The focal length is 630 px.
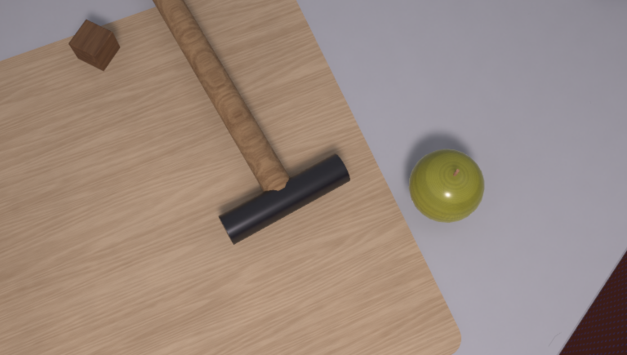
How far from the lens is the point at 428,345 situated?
1.645 ft

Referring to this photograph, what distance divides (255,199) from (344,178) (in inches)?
2.97

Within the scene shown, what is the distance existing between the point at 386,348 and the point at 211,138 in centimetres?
22.9

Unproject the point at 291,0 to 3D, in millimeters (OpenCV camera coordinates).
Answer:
(-20, -168, 598)

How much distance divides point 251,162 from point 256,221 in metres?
0.052

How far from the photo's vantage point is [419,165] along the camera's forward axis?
50.8cm

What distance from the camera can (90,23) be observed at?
1.810ft

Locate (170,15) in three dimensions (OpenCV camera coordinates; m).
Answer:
(-0.128, -0.144, 0.562)

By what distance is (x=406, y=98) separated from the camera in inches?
22.49

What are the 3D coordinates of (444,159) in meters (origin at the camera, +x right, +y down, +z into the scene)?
(0.103, -0.014, 0.497)

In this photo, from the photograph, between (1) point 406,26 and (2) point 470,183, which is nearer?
(2) point 470,183

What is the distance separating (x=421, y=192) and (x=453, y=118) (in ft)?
0.333

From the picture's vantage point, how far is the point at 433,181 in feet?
1.615

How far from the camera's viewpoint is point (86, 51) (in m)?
0.543

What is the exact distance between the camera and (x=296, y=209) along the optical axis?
51.8 centimetres

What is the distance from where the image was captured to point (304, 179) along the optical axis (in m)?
0.514

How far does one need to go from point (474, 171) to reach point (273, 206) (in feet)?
0.529

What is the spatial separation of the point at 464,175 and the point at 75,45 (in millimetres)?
347

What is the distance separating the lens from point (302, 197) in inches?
20.17
